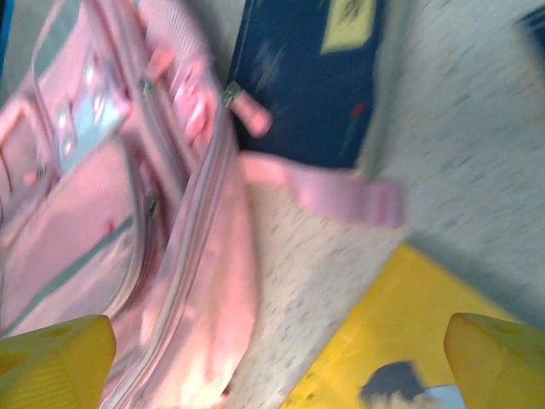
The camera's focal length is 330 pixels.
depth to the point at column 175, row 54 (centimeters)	23.9
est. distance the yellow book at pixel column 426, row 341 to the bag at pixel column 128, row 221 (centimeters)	19.1
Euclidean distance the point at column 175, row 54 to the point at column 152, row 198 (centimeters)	10.5
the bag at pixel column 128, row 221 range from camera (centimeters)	22.4
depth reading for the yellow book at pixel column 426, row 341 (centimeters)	16.0
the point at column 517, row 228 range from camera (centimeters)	15.7
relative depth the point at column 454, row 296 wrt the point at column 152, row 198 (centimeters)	-7.5
